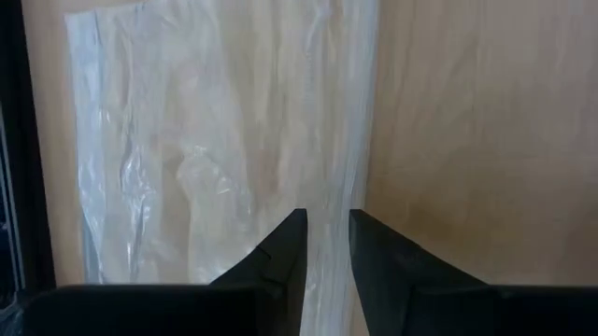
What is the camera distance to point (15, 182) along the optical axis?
0.232 m

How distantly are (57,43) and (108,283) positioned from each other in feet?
0.525

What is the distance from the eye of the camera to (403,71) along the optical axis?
0.101m

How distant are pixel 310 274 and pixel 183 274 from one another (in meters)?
0.078

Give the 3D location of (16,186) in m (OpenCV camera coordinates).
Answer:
(-0.221, 0.012, 0.233)

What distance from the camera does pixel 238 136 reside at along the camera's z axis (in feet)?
0.440

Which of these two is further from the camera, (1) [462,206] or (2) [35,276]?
(2) [35,276]

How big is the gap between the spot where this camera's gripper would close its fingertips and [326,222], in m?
0.010

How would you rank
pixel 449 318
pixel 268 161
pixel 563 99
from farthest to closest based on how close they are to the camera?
pixel 268 161, pixel 563 99, pixel 449 318

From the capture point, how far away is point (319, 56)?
112 millimetres

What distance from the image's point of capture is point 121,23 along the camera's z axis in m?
0.162

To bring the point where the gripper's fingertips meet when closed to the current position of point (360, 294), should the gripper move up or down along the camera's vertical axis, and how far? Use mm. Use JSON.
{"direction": "down", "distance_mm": 19}

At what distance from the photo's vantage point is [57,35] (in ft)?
0.634

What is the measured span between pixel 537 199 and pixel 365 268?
0.179 feet

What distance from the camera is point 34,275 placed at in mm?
242

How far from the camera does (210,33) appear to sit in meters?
0.135

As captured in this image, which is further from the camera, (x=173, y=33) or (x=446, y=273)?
(x=173, y=33)

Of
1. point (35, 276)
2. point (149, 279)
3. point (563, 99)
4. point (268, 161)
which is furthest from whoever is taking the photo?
point (35, 276)

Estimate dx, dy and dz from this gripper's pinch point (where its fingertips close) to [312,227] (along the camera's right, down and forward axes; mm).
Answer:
(-5, 4, 13)

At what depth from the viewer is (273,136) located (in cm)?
12.6

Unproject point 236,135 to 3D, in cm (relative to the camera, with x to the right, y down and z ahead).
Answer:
(-2.8, -1.5, 13.4)

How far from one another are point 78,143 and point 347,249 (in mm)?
186

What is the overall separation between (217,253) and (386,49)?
0.386 feet

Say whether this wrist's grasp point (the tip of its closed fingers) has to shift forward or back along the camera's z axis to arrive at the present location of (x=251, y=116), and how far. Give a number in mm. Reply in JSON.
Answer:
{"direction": "forward", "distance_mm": 20}

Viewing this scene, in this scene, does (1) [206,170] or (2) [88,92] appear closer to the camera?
(1) [206,170]

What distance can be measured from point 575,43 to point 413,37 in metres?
0.042

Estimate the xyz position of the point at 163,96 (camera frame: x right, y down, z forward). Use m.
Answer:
(-0.070, -0.038, 0.153)
